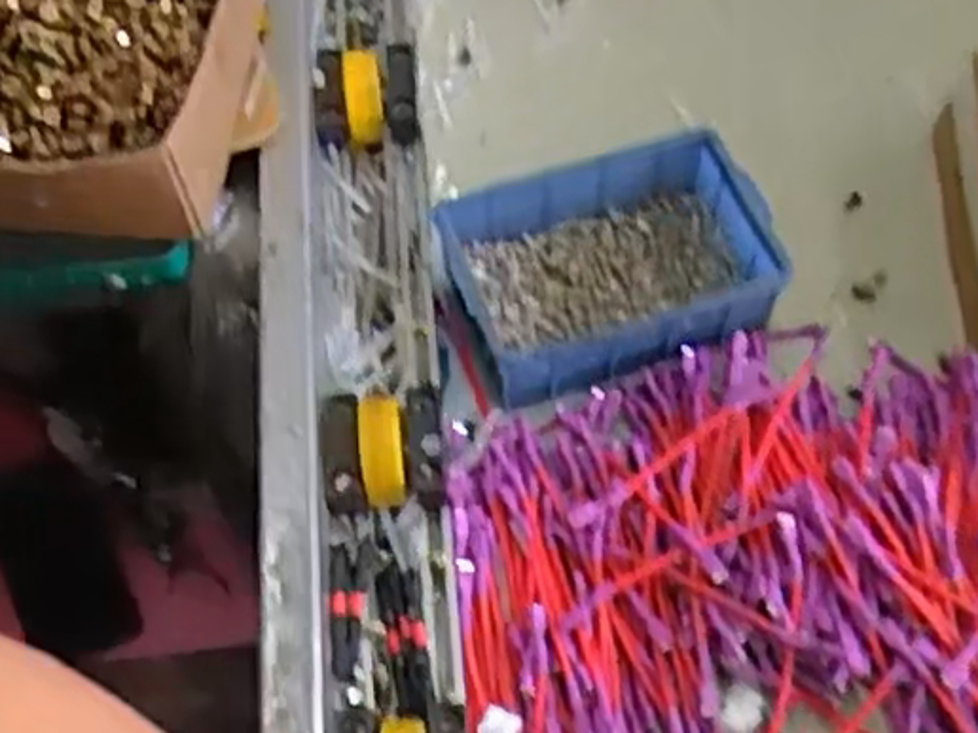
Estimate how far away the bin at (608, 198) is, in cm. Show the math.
Edge pixels: (445, 301), (765, 202)
Physical span ≈ 15.9 cm
Span in the image = √((765 − 445)² + (301 − 202)²) = 335 px
Focal length ≈ 1280 px
Depth = focal length × physical span ÷ span in the image = 1280 × 15.9 ÷ 335 = 60.8 cm
